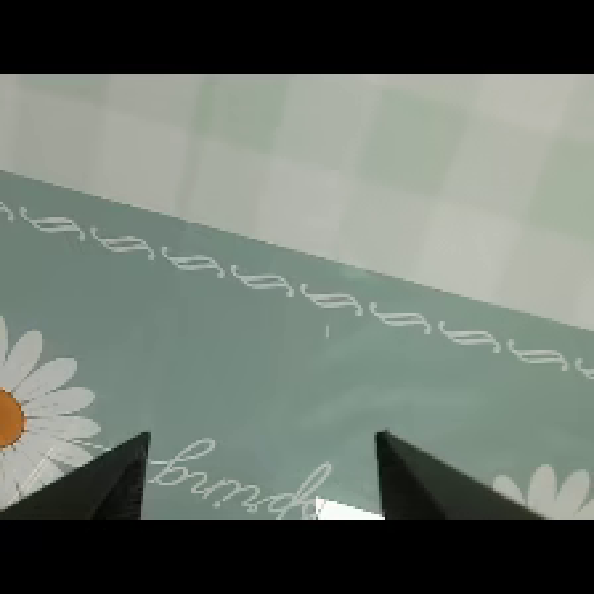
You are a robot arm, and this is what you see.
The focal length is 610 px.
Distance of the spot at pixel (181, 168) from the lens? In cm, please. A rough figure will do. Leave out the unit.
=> 29
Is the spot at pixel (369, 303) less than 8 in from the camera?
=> nope
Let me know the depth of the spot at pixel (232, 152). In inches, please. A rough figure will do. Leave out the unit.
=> 11
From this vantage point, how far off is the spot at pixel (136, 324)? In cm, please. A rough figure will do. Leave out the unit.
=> 32
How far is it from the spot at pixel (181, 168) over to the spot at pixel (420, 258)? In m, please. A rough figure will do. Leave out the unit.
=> 0.12
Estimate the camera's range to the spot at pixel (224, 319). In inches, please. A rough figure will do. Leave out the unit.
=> 12
